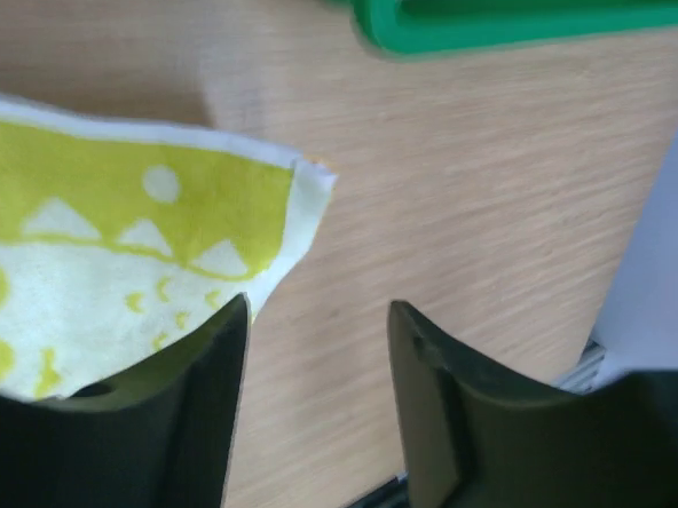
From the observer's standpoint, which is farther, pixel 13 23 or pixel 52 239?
pixel 52 239

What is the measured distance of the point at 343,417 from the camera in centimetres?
36.2

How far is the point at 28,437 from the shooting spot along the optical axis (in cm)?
3.9

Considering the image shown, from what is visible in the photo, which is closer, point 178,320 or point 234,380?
point 234,380

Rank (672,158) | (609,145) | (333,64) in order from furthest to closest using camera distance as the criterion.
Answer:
(672,158)
(609,145)
(333,64)

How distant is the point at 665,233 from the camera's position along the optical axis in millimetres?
511

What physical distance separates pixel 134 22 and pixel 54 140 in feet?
0.17

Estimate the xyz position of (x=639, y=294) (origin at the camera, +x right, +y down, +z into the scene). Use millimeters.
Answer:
(372, 50, 557)

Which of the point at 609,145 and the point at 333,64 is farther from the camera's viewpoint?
the point at 609,145

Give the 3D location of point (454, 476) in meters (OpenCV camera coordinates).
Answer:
(0.018, 0.035, 0.071)

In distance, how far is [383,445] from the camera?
1.381 feet

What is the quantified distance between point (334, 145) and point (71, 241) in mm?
132

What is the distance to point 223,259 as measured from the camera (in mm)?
216

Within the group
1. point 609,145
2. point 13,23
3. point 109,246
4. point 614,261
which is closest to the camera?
point 13,23

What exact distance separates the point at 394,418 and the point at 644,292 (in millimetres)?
369

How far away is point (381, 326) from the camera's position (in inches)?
13.10

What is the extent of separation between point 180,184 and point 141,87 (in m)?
0.04

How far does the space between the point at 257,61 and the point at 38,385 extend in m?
0.18

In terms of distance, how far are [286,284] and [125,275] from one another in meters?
0.09

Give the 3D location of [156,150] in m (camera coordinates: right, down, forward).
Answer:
(-0.076, -0.043, 0.184)

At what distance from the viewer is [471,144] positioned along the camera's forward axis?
0.965 feet

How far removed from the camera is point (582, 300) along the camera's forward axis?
51.6 cm

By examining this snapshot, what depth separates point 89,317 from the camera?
0.20 meters
